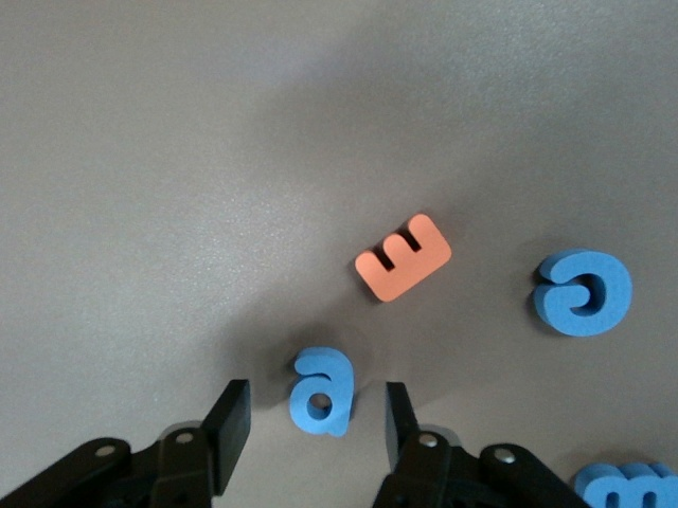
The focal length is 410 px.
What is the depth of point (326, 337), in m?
0.162
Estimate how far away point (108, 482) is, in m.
0.101
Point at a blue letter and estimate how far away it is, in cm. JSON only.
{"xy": [325, 370], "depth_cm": 15.6}
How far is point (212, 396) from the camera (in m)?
0.167
